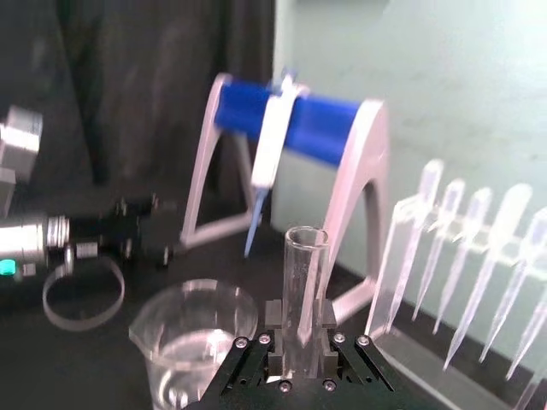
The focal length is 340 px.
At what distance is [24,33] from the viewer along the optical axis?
594 mm

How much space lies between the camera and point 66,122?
68.8cm

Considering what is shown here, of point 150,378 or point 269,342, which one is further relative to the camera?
point 150,378

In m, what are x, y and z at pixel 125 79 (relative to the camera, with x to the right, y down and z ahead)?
(-0.327, -0.279, 0.740)

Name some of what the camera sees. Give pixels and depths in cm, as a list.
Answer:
- test tube [304,273]: 13.2 cm

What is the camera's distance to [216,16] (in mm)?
797

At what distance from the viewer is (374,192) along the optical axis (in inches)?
15.26

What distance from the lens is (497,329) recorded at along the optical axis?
30.3cm

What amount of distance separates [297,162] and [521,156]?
54.6cm

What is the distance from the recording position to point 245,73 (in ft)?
2.838

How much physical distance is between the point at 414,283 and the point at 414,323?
41.7 centimetres

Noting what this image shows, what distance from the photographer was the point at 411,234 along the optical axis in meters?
0.340

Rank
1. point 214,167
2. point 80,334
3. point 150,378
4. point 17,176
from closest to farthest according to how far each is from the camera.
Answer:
point 150,378 < point 17,176 < point 80,334 < point 214,167

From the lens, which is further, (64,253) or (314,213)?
(314,213)

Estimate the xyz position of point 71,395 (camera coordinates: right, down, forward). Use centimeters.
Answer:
(-20.0, 18.8, 33.0)

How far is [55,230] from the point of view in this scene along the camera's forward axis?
37.0 cm

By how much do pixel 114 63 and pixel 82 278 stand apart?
47.6cm

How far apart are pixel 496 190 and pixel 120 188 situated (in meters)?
0.787
